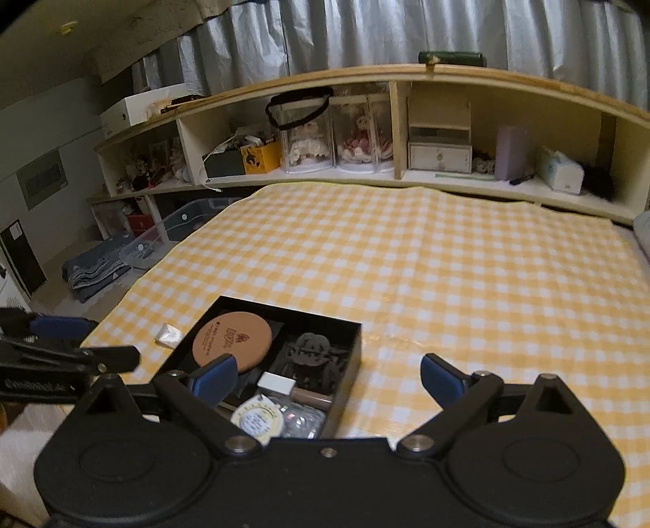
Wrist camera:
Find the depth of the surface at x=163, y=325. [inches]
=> approx. 16.5 in
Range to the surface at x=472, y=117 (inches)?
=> approx. 27.8 in
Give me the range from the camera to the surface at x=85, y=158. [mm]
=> approx. 1529 mm
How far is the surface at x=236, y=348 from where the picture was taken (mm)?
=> approx. 322 mm
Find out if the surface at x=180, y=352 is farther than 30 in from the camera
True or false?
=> false
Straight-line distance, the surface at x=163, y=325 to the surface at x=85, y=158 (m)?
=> approx. 2.133 m
